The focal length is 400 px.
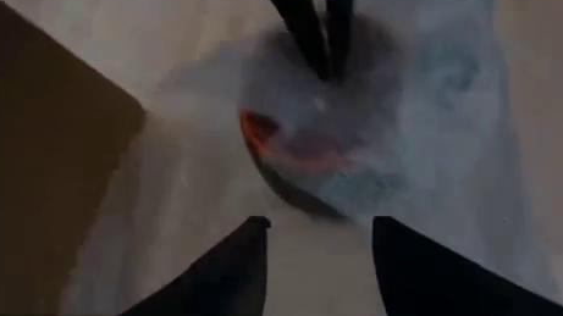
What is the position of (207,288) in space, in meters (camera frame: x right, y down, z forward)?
(-0.012, 0.022, 0.065)

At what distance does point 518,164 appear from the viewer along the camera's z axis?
0.25 metres

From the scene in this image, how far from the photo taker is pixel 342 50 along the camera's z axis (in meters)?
0.18

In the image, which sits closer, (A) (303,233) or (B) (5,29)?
(B) (5,29)

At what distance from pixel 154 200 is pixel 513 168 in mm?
258

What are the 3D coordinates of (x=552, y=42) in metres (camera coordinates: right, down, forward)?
(0.186, -0.079, 0.270)

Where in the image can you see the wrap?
(292,140)

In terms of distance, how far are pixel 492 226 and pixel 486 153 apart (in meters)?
0.05

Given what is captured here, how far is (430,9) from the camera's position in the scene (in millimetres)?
303

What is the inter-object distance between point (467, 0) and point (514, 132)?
11.0 cm

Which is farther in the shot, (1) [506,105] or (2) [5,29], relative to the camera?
(1) [506,105]

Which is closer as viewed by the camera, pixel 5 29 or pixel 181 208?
pixel 5 29

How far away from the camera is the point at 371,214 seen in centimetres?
26.5

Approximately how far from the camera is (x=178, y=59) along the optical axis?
0.35 meters

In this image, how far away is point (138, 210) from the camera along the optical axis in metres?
0.31

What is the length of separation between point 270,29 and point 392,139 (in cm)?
14.3

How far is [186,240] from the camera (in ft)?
0.96

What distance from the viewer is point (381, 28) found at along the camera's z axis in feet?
1.01
